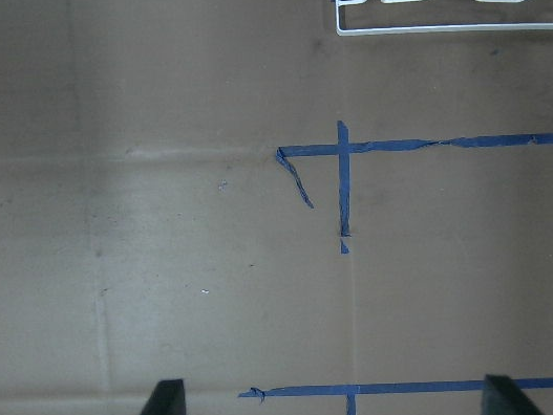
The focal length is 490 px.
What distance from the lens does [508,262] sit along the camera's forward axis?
1.530ft

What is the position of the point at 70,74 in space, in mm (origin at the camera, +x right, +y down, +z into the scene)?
(-196, -127, 474)

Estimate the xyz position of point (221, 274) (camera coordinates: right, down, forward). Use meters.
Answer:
(-0.054, 0.066, 0.484)

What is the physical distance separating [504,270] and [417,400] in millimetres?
156

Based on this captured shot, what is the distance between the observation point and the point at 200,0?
461mm

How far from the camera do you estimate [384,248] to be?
0.472 metres

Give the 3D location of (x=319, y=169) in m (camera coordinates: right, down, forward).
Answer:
(0.041, -0.037, 0.469)

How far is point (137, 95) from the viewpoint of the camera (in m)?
0.473

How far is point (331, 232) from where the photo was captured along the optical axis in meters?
0.474

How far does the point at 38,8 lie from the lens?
470 mm

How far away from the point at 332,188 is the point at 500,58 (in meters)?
0.198

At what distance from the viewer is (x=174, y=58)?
1.533 feet

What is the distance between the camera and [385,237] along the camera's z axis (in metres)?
0.471

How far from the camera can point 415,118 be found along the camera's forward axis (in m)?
0.459

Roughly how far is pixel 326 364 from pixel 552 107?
0.329 metres

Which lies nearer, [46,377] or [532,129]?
[532,129]

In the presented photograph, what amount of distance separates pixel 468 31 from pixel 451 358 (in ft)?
1.037

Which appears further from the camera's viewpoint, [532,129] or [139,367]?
[139,367]

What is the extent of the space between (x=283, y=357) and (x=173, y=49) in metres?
0.319

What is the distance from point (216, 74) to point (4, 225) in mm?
258
